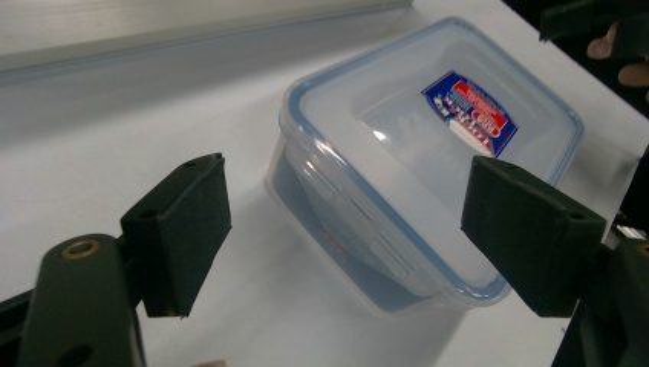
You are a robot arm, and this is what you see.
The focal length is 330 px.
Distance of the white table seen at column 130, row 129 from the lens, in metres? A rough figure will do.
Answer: Somewhere near 0.18m.
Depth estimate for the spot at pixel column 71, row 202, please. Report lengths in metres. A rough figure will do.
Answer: 0.15m or so.
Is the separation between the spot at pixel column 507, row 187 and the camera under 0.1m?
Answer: Yes
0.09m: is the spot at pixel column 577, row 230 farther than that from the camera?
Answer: No
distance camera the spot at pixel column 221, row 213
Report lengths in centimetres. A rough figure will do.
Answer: The spot at pixel column 221, row 213 sits about 10cm away.
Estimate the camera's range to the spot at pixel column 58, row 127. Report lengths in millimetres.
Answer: It's about 168mm away.
